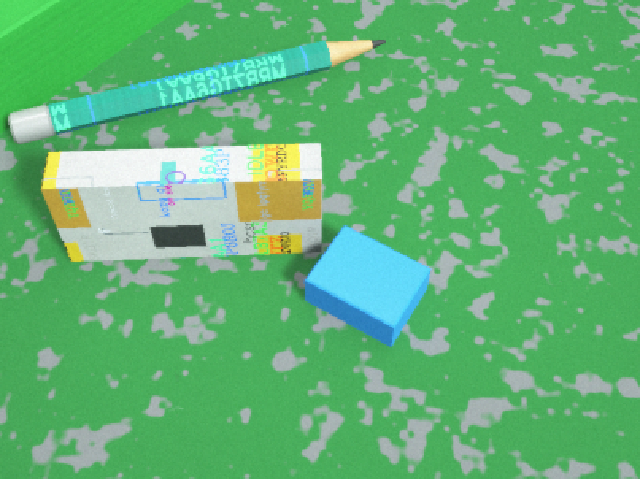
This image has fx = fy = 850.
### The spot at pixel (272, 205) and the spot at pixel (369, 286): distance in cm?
3 cm.

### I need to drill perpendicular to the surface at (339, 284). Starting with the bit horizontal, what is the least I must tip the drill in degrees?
89°.

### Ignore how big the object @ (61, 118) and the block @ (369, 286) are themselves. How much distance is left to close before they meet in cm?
7 cm.

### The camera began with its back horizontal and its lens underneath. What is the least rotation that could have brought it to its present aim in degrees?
34°.

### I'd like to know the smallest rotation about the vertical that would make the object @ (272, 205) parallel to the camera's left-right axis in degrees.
3°.

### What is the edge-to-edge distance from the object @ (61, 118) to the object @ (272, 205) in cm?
4 cm.

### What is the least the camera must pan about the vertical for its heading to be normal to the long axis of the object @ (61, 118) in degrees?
19°.

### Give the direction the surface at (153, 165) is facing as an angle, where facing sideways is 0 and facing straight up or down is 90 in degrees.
90°.

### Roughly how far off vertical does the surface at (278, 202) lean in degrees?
0°.

